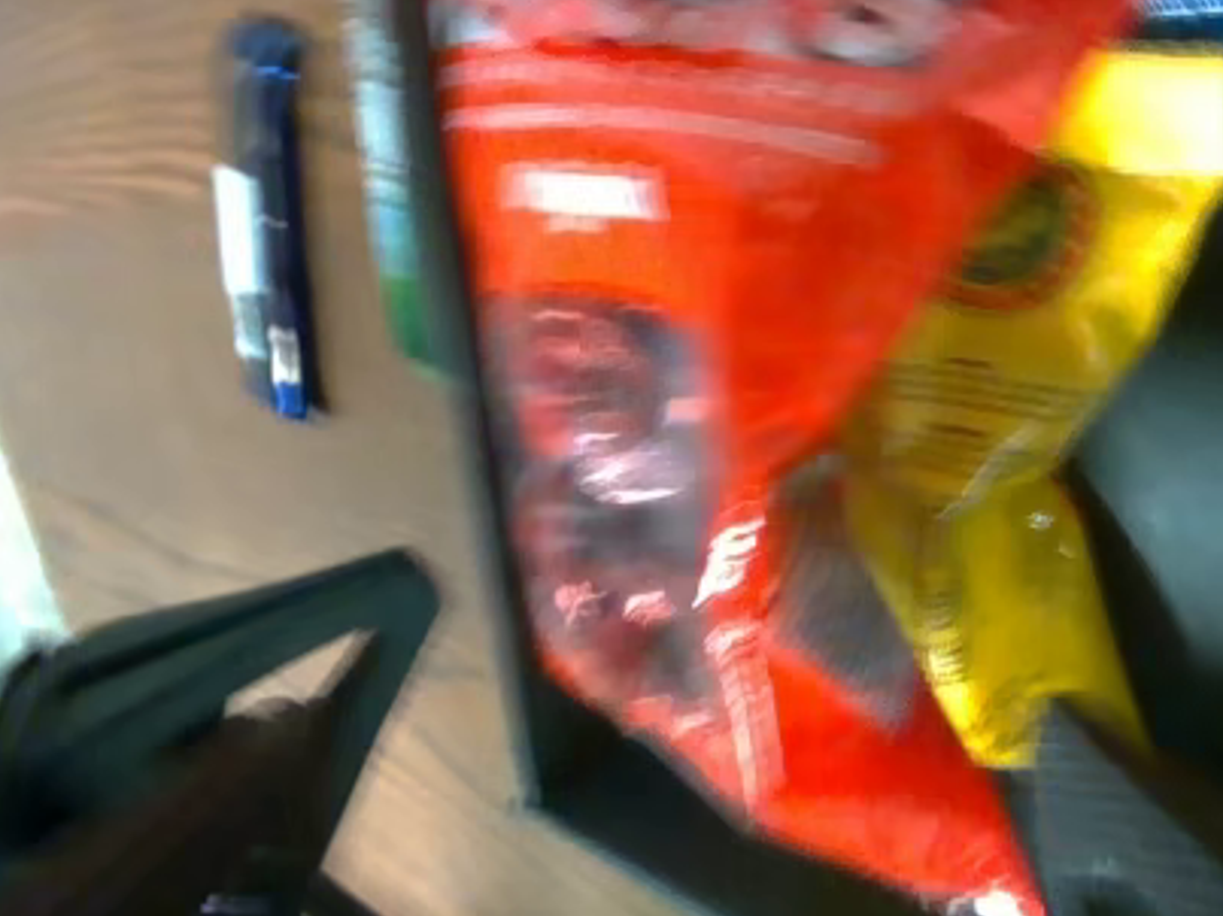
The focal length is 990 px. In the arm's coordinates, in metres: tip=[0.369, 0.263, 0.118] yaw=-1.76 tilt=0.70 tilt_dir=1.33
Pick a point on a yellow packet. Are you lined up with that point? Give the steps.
Yellow packet: pixel (1039, 326)
Going straight down, the gripper lands at: (1017, 474)
Gap right in the picture ≈ 0.000 m
Gap up in the picture ≈ 0.025 m
Picture right, in the arm's axes = (cos(yaw), sin(yaw)) = (cos(-1.76), sin(-1.76)) = (-0.188, -0.982)
Picture up, in the arm's axes = (-sin(yaw), cos(yaw)) = (0.982, -0.188)
Move = gap right × picture right + gap up × picture up = 0.000 × (-0.188, -0.982) + 0.025 × (0.982, -0.188) = (0.025, -0.005) m
Goal = tip + move = (0.369, 0.263) + (0.025, -0.005) = (0.394, 0.258) m
Length of the move = √(0.025² + (-0.005)²) = 0.025 m
Lined up (within 0.02 m)? 0.025 ≥ 0.02, so no
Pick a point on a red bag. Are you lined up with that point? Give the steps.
Red bag: pixel (763, 53)
Going straight down, the gripper lands at: (1017, 474)
Gap right in the picture ≈ -0.027 m
Gap up in the picture ≈ 0.062 m
Picture right, in the arm's axes = (cos(yaw), sin(yaw)) = (cos(-1.76), sin(-1.76)) = (-0.188, -0.982)
Picture up, in the arm's axes = (-sin(yaw), cos(yaw)) = (0.982, -0.188)
Move = gap right × picture right + gap up × picture up = -0.027 × (-0.188, -0.982) + 0.062 × (0.982, -0.188) = (0.066, 0.015) m
Goal = tip + move = (0.369, 0.263) + (0.066, 0.015) = (0.435, 0.278) m
Length of the move = √(0.066² + 0.015²) = 0.068 m
Lined up (within 0.02 m)? 0.068 ≥ 0.02, so no
